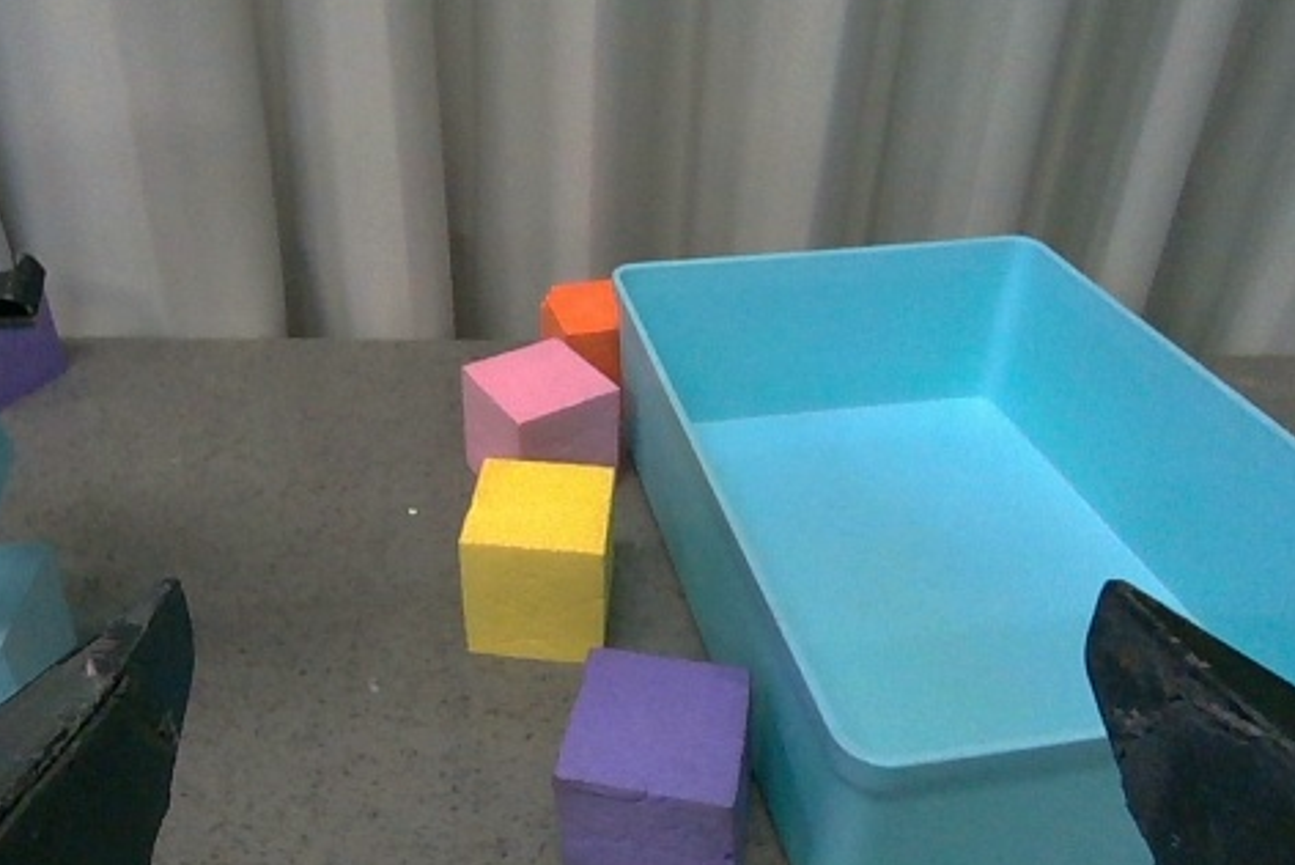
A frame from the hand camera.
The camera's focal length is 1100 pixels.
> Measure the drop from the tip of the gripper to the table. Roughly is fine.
28 centimeters.
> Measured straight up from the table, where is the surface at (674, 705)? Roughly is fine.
6 centimeters.
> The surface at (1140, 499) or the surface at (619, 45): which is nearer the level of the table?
The surface at (1140, 499).
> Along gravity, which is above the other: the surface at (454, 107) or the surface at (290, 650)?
The surface at (454, 107).
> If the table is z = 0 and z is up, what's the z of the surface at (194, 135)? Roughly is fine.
14 centimeters.
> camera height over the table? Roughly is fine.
35 centimeters.
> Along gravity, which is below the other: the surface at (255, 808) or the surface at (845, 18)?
The surface at (255, 808).
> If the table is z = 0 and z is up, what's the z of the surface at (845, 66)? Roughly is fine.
17 centimeters.
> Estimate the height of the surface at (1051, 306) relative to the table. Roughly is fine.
8 centimeters.
